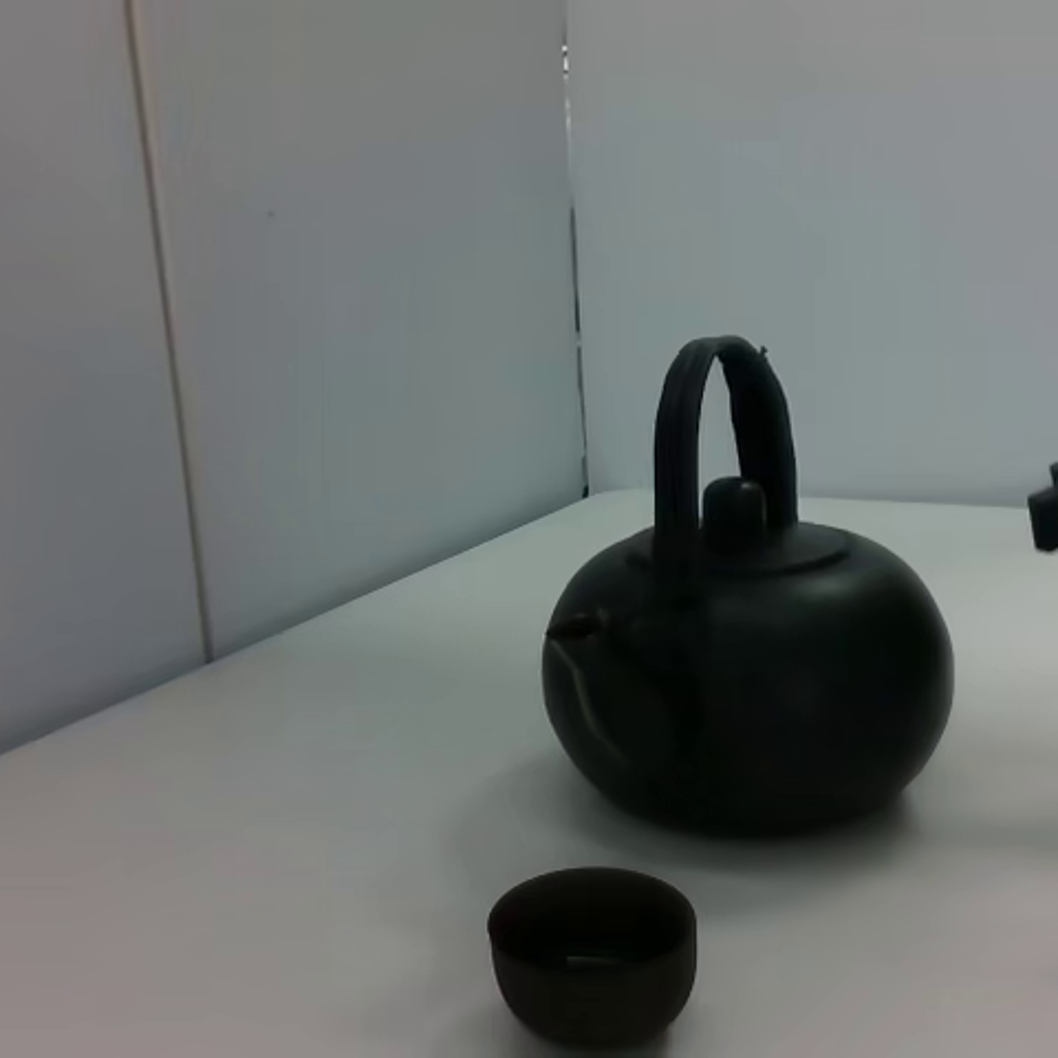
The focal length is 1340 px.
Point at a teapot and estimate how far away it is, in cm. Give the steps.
Location: (761, 675)
Edges: (617, 543), (951, 702)
Size in pixels = √((951 - 617)² + (702 - 543)²) = 370 px
Real size ≈ 11.7 cm
Distance = focal length · real size / size in pixels = 1340 · 11.7 / 370 = 42.4 cm
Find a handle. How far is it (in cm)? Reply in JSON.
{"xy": [679, 448], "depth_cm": 40.1}
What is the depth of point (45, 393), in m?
0.565
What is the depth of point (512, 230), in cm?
86.6
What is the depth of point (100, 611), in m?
0.600
